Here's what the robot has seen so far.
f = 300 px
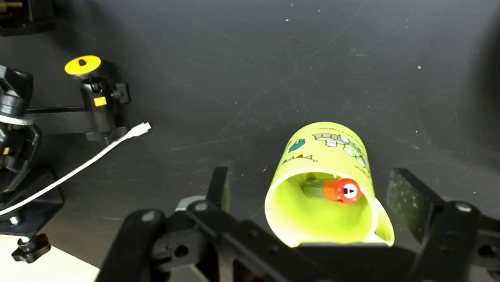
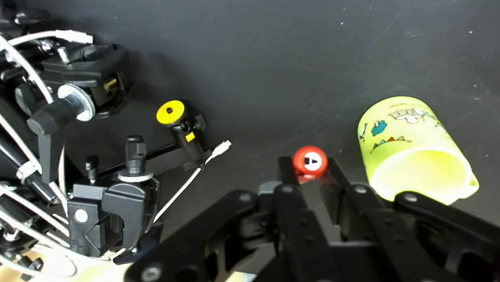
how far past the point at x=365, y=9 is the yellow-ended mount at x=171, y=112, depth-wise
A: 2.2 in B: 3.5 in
A

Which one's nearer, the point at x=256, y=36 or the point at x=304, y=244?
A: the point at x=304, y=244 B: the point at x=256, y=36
A

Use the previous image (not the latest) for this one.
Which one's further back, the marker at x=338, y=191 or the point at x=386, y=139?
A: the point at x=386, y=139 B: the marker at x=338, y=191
A

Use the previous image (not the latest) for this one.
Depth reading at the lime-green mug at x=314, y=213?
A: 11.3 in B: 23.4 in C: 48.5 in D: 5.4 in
A

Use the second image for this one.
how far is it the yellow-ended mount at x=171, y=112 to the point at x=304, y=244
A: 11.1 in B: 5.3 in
A

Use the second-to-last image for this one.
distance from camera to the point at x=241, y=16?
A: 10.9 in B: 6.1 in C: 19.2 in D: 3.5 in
A

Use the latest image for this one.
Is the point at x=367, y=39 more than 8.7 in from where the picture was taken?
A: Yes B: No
A

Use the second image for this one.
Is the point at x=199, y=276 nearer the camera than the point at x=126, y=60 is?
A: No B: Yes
B

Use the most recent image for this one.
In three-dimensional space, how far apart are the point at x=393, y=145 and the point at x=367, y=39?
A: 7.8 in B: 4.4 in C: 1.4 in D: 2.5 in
B

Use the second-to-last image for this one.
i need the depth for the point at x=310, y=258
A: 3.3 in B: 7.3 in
A

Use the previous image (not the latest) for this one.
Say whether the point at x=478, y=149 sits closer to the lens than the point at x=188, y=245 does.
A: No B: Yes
A

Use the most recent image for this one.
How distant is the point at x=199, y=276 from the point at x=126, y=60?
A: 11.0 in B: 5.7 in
A

